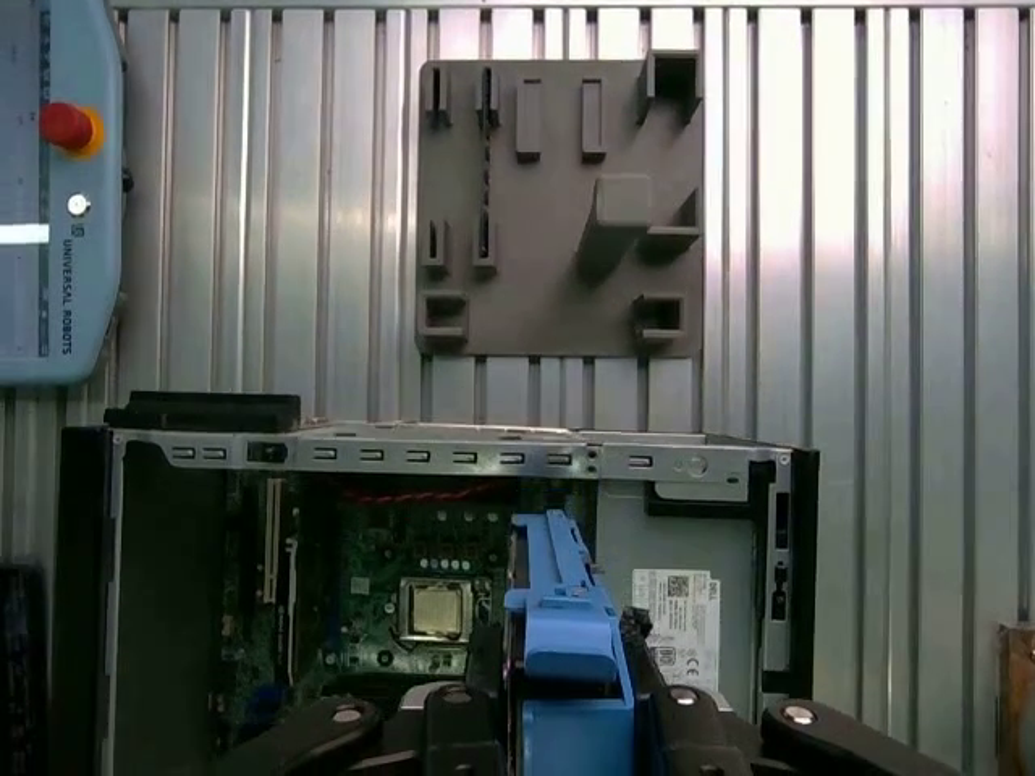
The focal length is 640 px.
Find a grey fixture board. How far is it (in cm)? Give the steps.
Pixel: (561, 170)
Endpoints: (560, 62), (560, 354)
Size in pixels = 354 − 62 = 292 px
Real size ≈ 21.2 cm
Distance = focal length × real size ÷ size in pixels = 640 × 21.2 ÷ 292 = 46.5 cm
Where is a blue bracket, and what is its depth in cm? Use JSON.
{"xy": [576, 734], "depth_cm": 11.9}
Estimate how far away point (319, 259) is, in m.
0.473
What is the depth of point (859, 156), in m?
0.466
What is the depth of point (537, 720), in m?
0.120
